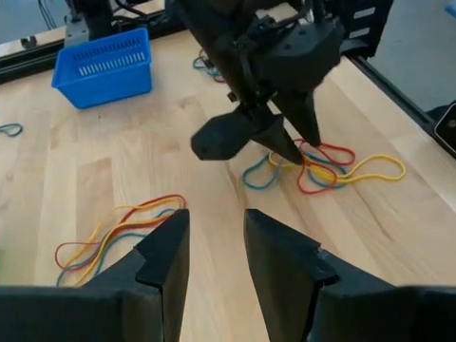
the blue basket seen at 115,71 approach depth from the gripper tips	37.0 cm
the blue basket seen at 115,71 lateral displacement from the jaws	left 12.0 cm
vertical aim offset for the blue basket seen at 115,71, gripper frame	up 4.3 cm
